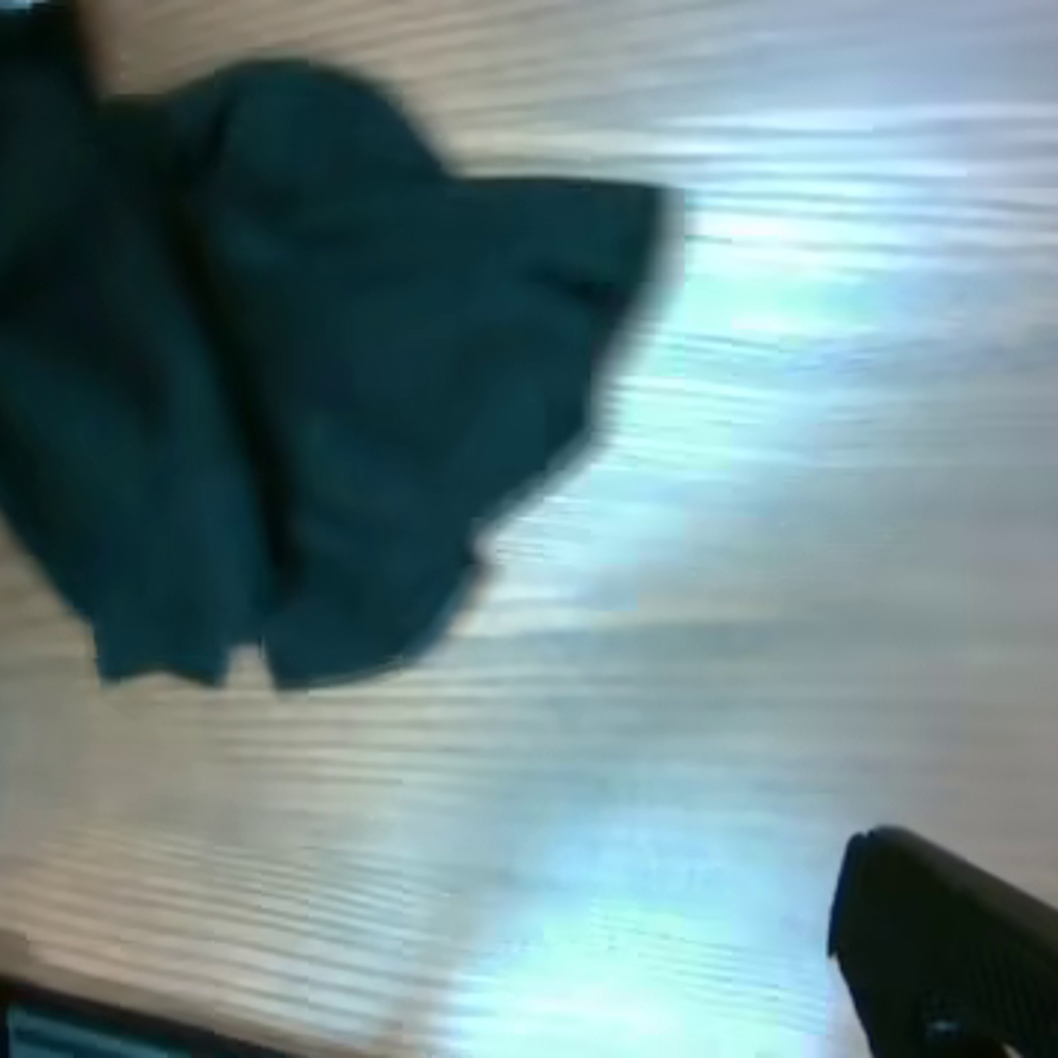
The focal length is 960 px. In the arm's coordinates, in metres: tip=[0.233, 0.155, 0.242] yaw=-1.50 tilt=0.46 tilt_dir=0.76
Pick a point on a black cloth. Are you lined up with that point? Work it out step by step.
Black cloth: at (242, 333)
Spot straight below the gripper: (615, 568)
Offset right in the picture: about -0.145 m
Offset up in the picture: about 0.087 m
Picture right, in the arm's axes = (cos(yaw), sin(yaw)) = (cos(-1.50), sin(-1.50)) = (0.071, -0.997)
Picture up, in the arm's axes = (-sin(yaw), cos(yaw)) = (0.997, 0.071)
Move = offset right * picture right + offset up * picture up = -0.145 * (0.071, -0.997) + 0.087 * (0.997, 0.071) = (0.076, 0.151) m
New position = tip + move = (0.233, 0.155) + (0.076, 0.151) = (0.309, 0.306) m
Distance to move = sqrt(0.076^2 + 0.151^2) = 0.169 m
Lined up (within 0.02 m)? 0.169 >= 0.02, so no
